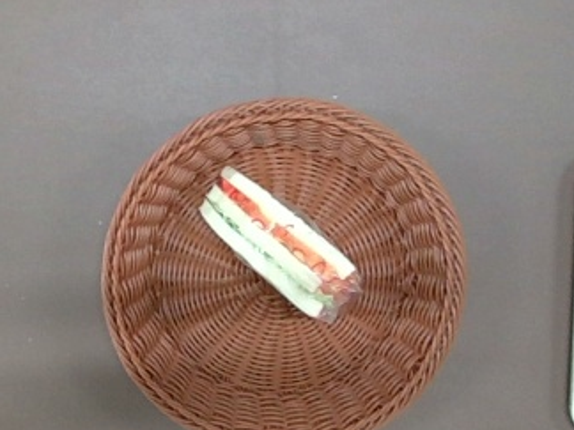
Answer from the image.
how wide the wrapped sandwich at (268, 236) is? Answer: Approximately 52 mm
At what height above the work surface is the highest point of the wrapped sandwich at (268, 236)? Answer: Approximately 134 mm
